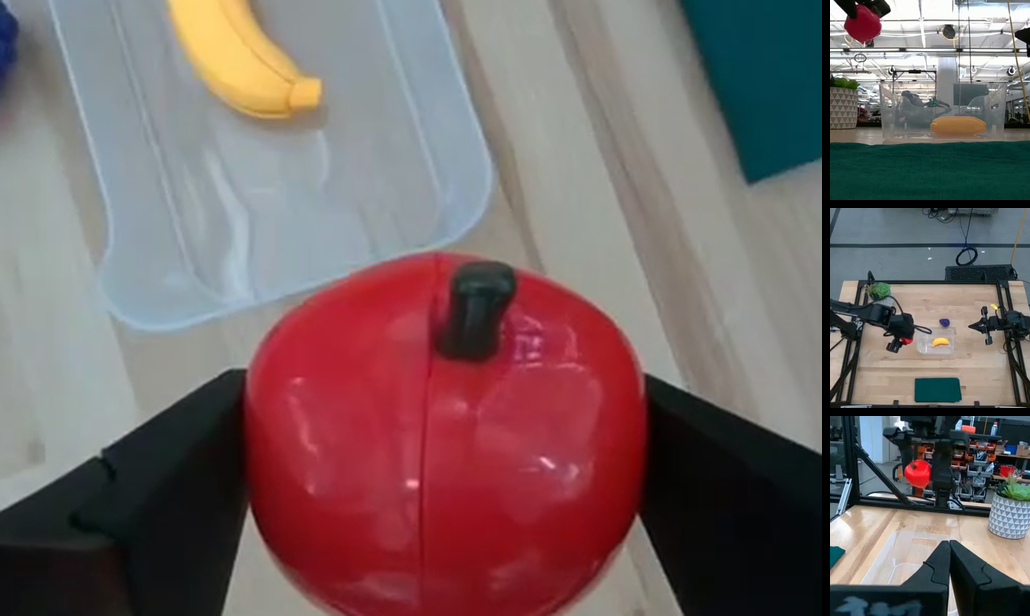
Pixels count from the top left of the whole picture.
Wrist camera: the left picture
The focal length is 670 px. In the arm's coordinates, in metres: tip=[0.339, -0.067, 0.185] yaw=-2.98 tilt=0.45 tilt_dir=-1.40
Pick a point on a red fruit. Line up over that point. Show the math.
Red fruit: pixel (444, 450)
Where the gripper would land: (450, 409)
Gap right in the picture ≈ -0.003 m
Gap up in the picture ≈ -0.002 m
Picture right, in the arm's axes = (cos(yaw), sin(yaw)) = (cos(-2.98), sin(-2.98)) = (-0.987, -0.161)
Picture up, in the arm's axes = (-sin(yaw), cos(yaw)) = (0.161, -0.987)
Move = gap right × picture right + gap up × picture up = -0.003 × (-0.987, -0.161) + (-0.002) × (0.161, -0.987) = (0.003, 0.002) m
New position = tip + move = (0.339, -0.067) + (0.003, 0.002) = (0.342, -0.065) m
Length of the move = √(0.003² + 0.002²) = 0.004 m
Lined up before the move (within 0.02 m)? 0.004 < 0.02, so yes
